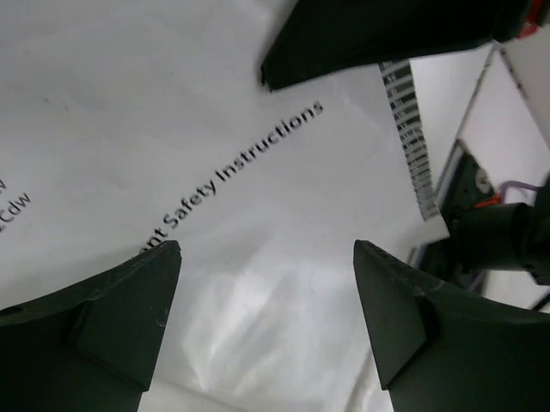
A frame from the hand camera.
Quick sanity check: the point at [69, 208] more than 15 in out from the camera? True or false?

false

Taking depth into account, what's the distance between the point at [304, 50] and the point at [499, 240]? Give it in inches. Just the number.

10.4

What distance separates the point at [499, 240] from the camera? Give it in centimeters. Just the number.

28.7

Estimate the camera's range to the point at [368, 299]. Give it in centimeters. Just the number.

12.6

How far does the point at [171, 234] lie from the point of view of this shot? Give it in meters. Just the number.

0.179

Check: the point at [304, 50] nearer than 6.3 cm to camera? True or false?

false

